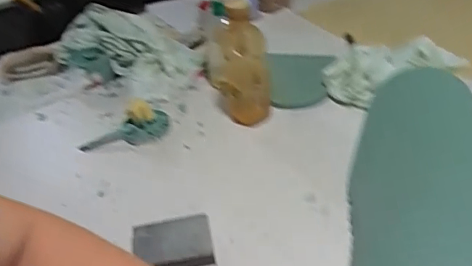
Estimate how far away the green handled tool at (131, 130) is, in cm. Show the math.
Opposite edges: (83, 152), (143, 100)
Actual size across the view ≈ 13.4 cm
Size in pixels = √((143 - 83)² + (152 - 100)²) = 79 px
Focal length ≈ 490 px
Depth = focal length · actual size / size in pixels = 490 · 13.4 / 79 = 83.1 cm
